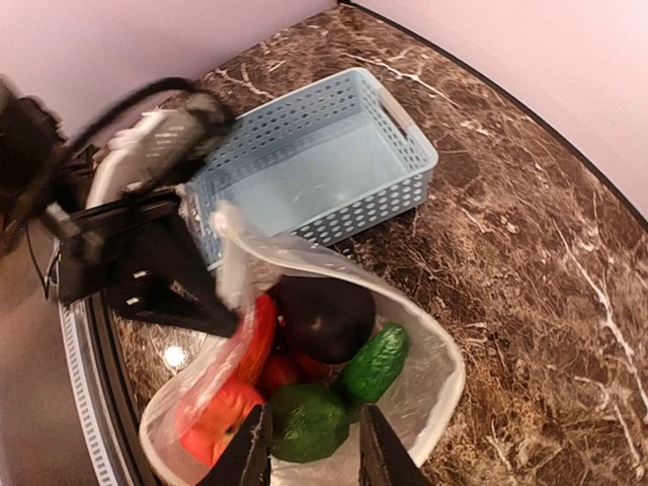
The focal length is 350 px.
If I stand where the camera is, which way do I move my hand to go from the cucumber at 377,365 to the red tomato at 210,435, left or right? Return JSON.
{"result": "left"}
If the gripper shifted slightly left, as seen from its camera, would its distance to the cucumber become smaller or larger? Return JSON.
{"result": "larger"}
